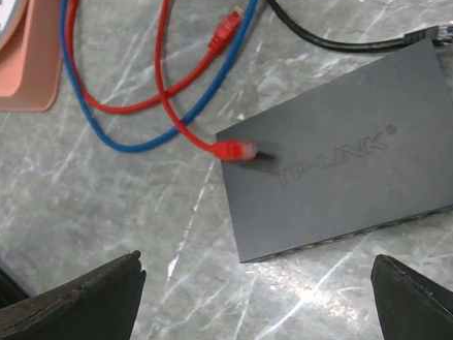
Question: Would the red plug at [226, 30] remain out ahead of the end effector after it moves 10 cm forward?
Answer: yep

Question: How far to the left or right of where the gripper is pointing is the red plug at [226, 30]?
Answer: The left/right displacement of the red plug at [226, 30] relative to the tool tip is 3.1 cm left.

